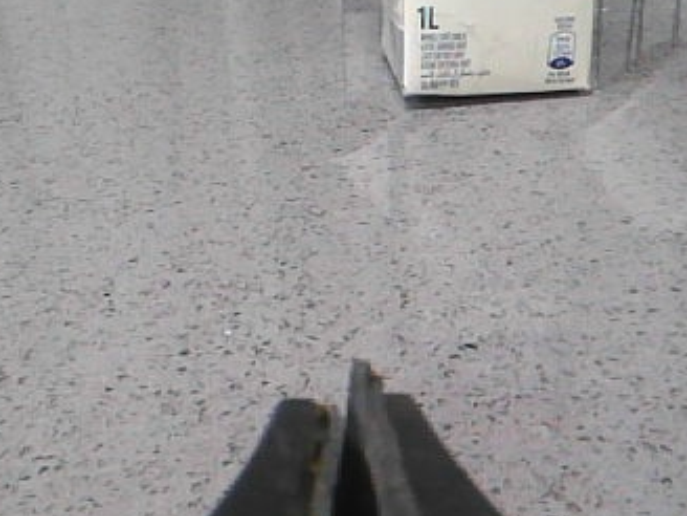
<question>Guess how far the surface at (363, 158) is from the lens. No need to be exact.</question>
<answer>14 inches</answer>
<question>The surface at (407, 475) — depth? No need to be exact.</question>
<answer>4 inches</answer>
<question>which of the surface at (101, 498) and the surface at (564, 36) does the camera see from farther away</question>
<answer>the surface at (564, 36)</answer>
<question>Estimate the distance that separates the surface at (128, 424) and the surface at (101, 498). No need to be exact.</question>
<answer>1 inch</answer>
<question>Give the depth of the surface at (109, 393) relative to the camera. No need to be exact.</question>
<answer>10 inches</answer>
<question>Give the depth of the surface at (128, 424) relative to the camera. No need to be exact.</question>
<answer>9 inches</answer>
